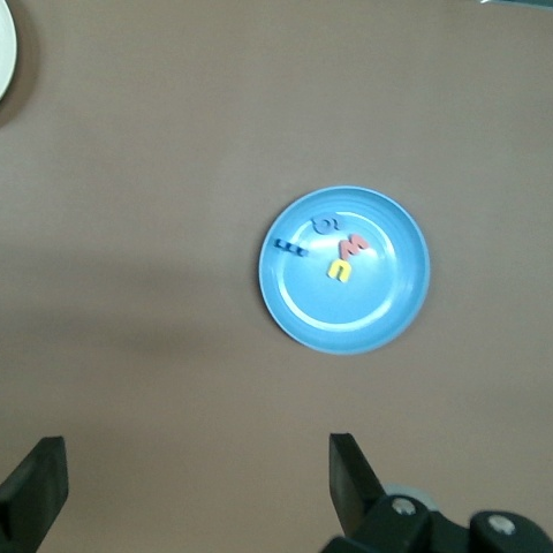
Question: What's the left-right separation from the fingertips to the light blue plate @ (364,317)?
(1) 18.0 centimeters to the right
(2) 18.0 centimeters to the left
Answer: (1) 18.0 centimeters to the right

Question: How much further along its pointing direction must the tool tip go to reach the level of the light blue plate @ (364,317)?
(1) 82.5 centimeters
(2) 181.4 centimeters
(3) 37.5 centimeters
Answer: (3) 37.5 centimeters

